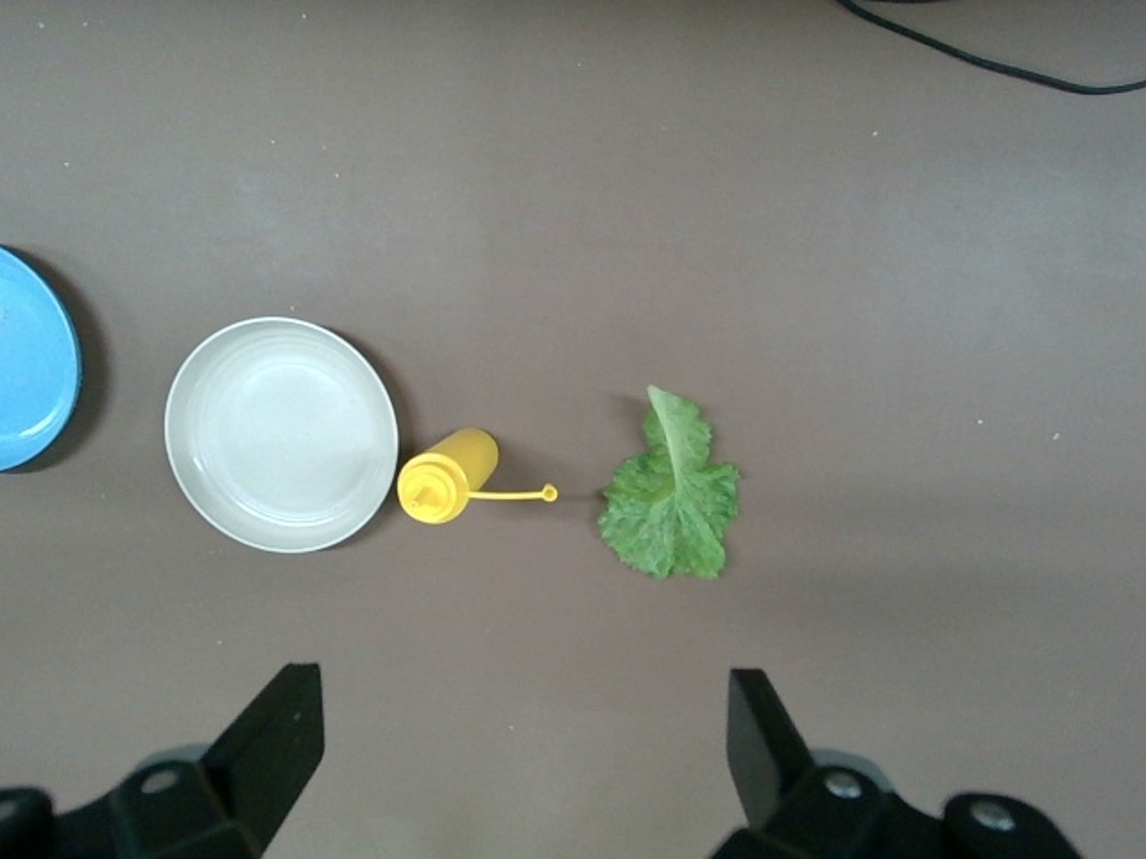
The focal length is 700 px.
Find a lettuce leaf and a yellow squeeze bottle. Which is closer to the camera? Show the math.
Lettuce leaf: pixel (674, 501), depth ~ 57.4 cm
Yellow squeeze bottle: pixel (439, 482), depth ~ 44.5 cm
Compare the depths: 44.5 < 57.4
Closer: yellow squeeze bottle
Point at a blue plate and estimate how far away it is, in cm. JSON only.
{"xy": [38, 335], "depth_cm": 57.9}
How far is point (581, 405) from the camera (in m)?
0.585
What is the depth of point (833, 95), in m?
0.542
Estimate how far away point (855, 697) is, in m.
0.615
